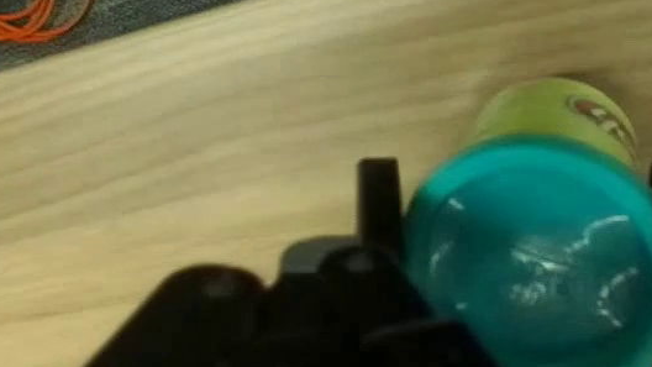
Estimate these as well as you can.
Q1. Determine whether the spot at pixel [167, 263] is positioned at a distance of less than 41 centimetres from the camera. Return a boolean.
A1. True

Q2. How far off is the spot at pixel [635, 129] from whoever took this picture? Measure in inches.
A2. Approximately 8.3 inches

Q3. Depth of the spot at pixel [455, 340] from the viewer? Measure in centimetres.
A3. Approximately 10.2 centimetres

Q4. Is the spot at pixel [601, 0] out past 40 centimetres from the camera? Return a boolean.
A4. False

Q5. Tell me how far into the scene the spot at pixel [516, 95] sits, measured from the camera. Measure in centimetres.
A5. Approximately 19.2 centimetres

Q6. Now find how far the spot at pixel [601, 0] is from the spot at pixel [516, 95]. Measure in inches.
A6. Approximately 1.4 inches

